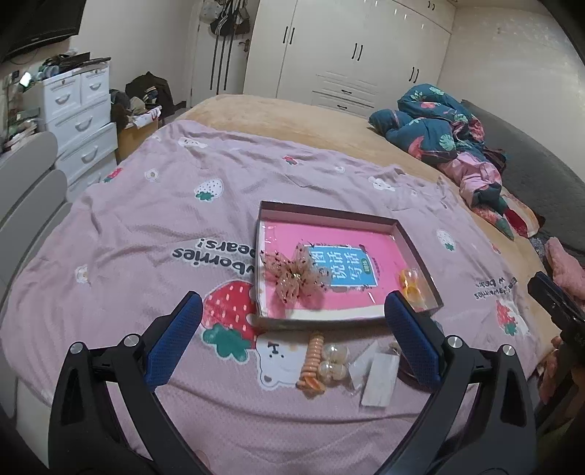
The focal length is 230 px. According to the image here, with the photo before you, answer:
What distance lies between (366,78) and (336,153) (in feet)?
7.355

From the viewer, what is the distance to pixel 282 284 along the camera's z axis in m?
0.290

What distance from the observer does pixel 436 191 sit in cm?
73.7

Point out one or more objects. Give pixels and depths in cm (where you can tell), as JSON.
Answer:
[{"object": "shallow box", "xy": [331, 214], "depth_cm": 43.8}, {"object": "pearl-bead hair tie", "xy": [333, 362]}, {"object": "sheer pink bow hair clip", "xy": [294, 276], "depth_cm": 31.3}, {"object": "orange spiral hair tie", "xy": [313, 362]}, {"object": "pink strawberry-print sheet", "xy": [146, 205], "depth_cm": 35.9}]

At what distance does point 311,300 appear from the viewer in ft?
1.027

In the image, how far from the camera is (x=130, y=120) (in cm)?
109.4

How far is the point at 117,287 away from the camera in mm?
240

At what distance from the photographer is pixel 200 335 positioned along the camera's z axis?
0.233 m

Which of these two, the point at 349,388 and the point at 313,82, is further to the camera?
the point at 313,82

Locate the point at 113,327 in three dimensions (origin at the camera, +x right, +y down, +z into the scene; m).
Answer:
(-0.227, 0.121, 0.199)

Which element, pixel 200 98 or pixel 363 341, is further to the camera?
pixel 200 98

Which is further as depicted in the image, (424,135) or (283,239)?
(424,135)

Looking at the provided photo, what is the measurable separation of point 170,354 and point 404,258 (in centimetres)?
45.2

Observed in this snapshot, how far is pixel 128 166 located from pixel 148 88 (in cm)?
177.6

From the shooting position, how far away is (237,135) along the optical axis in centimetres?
66.0

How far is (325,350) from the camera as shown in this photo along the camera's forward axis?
0.238 meters

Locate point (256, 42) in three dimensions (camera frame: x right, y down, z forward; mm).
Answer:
(-387, -2106, 1797)

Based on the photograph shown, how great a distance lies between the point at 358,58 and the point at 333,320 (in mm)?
2815
